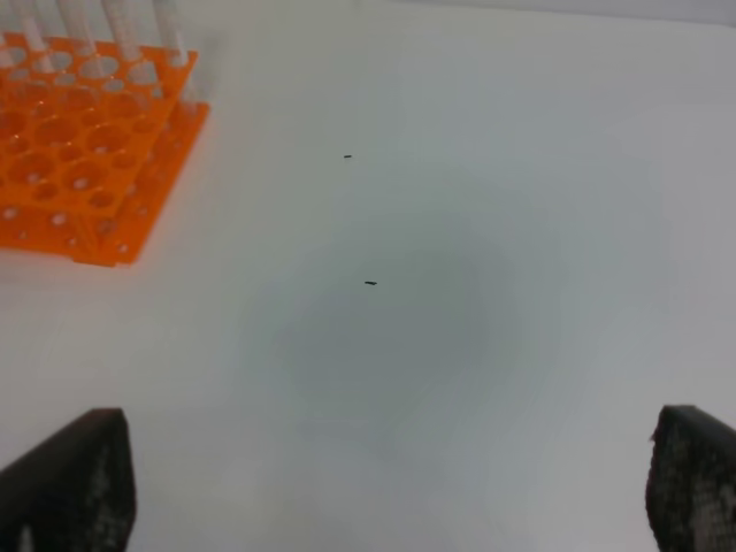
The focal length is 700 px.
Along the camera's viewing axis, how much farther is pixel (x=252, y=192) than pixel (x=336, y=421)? Just about 0.119 m.
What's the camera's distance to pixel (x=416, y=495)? Somewhere near 0.382 m.
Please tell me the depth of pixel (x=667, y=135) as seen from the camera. Around 0.570 m.
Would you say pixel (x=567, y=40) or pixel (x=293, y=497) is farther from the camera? Pixel (x=567, y=40) is the farther one.
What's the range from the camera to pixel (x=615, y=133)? The camera is 0.571 m from pixel (x=615, y=133).
